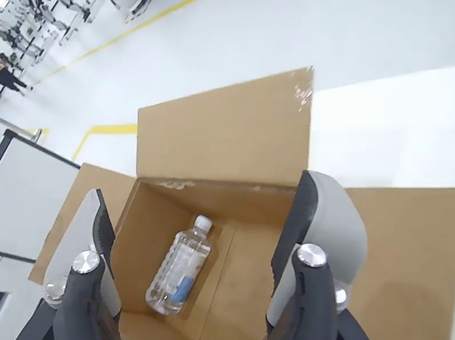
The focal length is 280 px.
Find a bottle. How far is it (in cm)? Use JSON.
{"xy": [166, 295], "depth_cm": 47.3}
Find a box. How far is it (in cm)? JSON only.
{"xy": [222, 154], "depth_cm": 34.4}
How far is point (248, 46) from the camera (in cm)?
189.6
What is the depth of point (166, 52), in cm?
259.8
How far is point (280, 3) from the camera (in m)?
1.863
